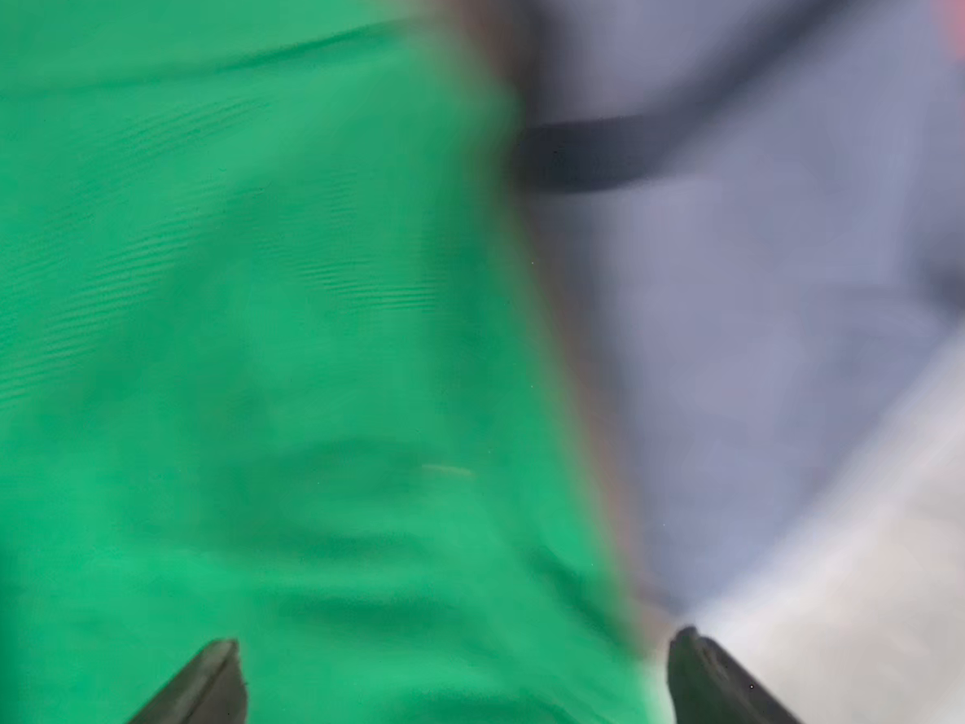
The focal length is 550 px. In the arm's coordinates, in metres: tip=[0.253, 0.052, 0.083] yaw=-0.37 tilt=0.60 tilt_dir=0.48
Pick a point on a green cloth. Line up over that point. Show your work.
Green cloth: pixel (101, 379)
Where the gripper would land: (346, 559)
Offset right in the image ≈ -0.058 m
Offset up in the image ≈ 0.047 m
Image right, in the arm's axes = (cos(yaw), sin(yaw)) = (cos(-0.37), sin(-0.37)) = (0.932, -0.362)
Image up, in the arm's axes = (-sin(yaw), cos(yaw)) = (0.362, 0.932)
Move = offset right × image right + offset up × image up = -0.058 × (0.932, -0.362) + 0.047 × (0.362, 0.932) = (-0.037, 0.065) m
New position = tip + move = (0.253, 0.052) + (-0.037, 0.065) = (0.216, 0.117) m
Distance to move = √((-0.037)² + 0.065²) = 0.075 m
Lined up before moving (within 0.02 m)? 0.075 ≥ 0.02, so no
